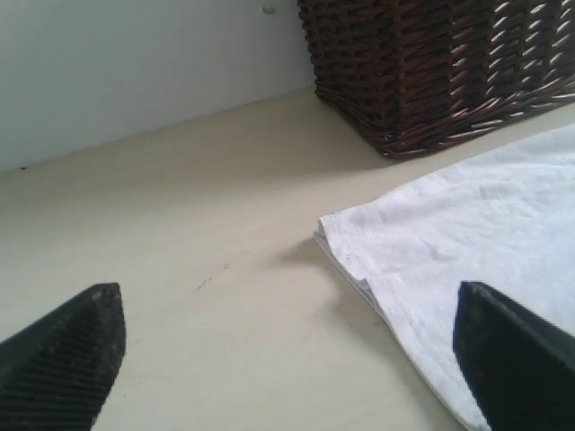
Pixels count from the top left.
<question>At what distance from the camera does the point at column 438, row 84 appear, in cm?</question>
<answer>about 42.9 cm</answer>
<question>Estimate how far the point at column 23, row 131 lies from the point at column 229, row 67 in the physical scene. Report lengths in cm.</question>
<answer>about 29.8 cm</answer>
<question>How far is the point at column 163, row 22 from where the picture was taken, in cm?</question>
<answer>about 58.6 cm</answer>
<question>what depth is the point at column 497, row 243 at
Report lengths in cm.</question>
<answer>about 34.6 cm</answer>
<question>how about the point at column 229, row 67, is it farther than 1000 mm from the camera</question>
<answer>no</answer>
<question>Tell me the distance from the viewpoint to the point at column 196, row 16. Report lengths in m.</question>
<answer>about 0.592 m</answer>
